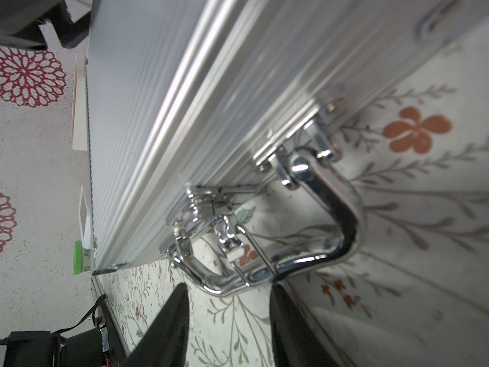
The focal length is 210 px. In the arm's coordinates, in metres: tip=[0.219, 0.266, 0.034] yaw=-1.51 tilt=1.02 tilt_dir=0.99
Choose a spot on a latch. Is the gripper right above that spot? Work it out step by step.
Latch: pixel (223, 235)
Where the gripper would land: (249, 290)
Gap right in the image ≈ -0.001 m
Gap up in the image ≈ 0.027 m
Image right, in the arm's axes = (cos(yaw), sin(yaw)) = (cos(-1.51), sin(-1.51)) = (0.061, -0.998)
Image up, in the arm's axes = (-sin(yaw), cos(yaw)) = (0.998, 0.061)
Move = gap right × image right + gap up × image up = -0.001 × (0.061, -0.998) + 0.027 × (0.998, 0.061) = (0.027, 0.003) m
New position = tip + move = (0.219, 0.266) + (0.027, 0.003) = (0.246, 0.269) m
Length of the move = √(0.027² + 0.003²) = 0.027 m
Lined up (within 0.02 m)? 0.027 ≥ 0.02, so no
